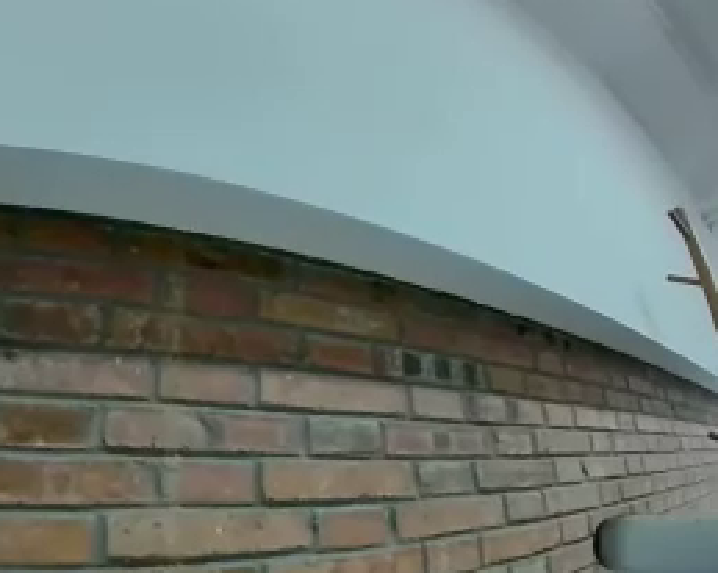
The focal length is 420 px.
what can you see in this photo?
a brick wall, a pale ledge, a plain upper wall and part of a wooden thing with pegs
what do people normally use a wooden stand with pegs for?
it's normally used for hanging up coats, hats and bags.
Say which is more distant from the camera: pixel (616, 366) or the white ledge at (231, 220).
Pixel (616, 366)
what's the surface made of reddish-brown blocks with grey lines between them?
a brick wall
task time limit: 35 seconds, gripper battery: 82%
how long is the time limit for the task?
the time limit is 35 seconds.
